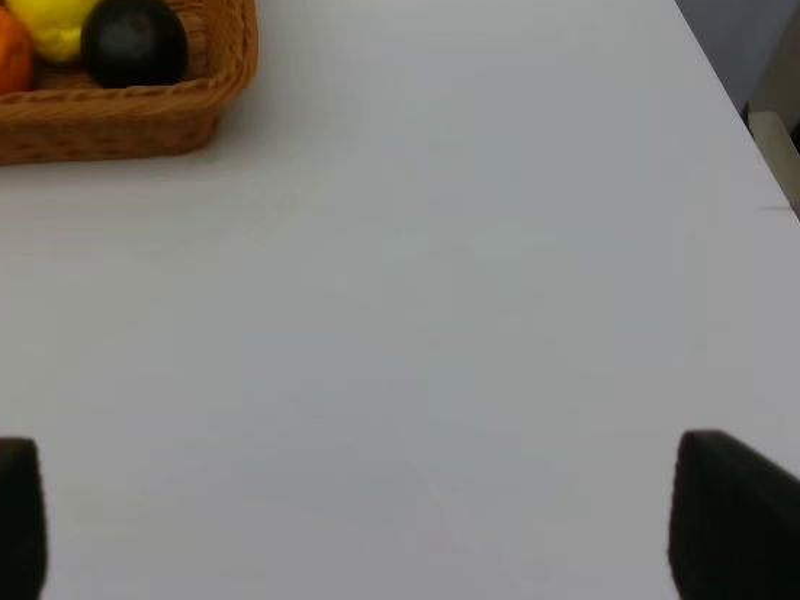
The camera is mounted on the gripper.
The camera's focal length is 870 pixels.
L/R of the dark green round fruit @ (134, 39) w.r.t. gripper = left
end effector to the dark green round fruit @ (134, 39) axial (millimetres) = 422
